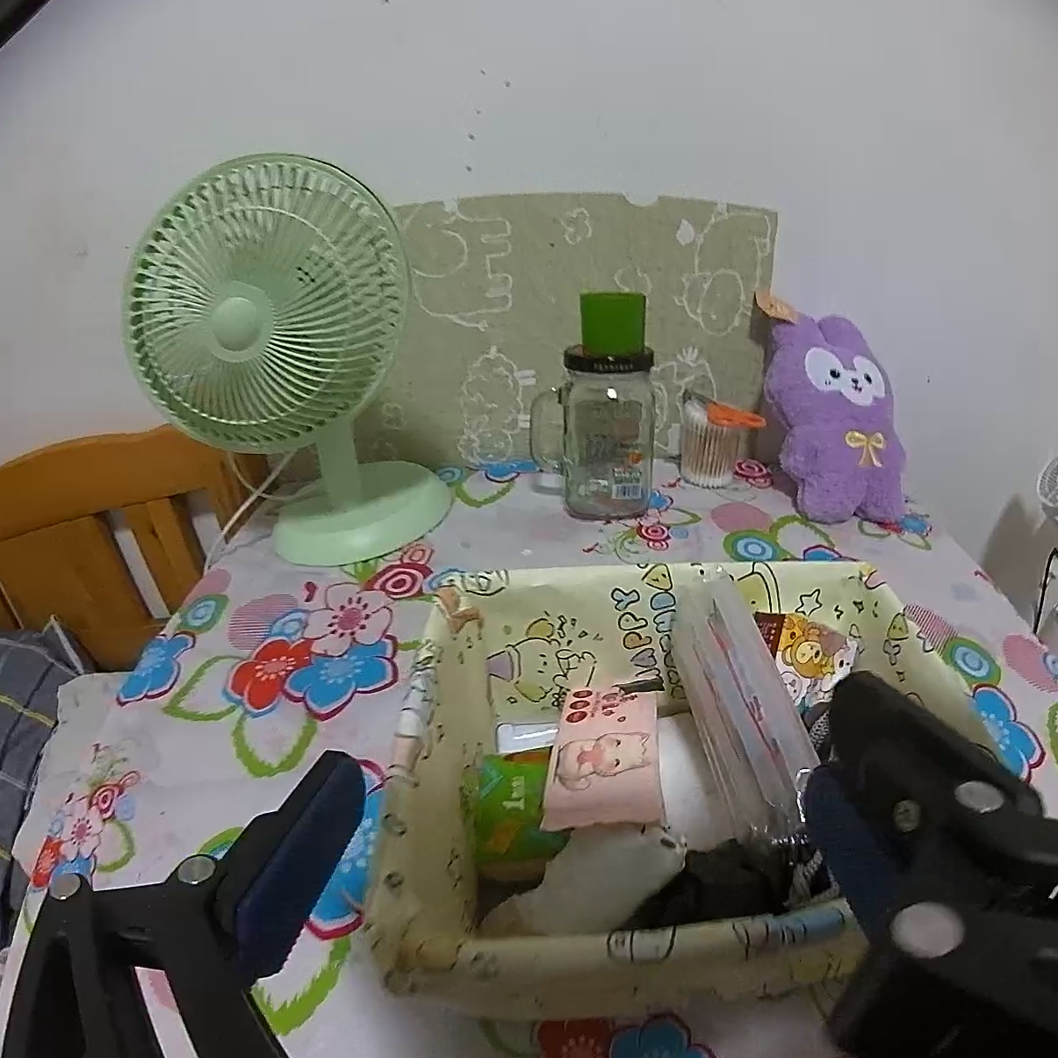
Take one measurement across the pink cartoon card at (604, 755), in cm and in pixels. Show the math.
Physical span ~ 3.8 cm
Edge pixels: (550, 760), (655, 752)
Span in the image = sqrt((655 - 550)**2 + (760 - 752)**2) = 105 px
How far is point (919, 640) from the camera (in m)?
0.18
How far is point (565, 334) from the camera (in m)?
0.48
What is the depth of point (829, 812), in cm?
8.6
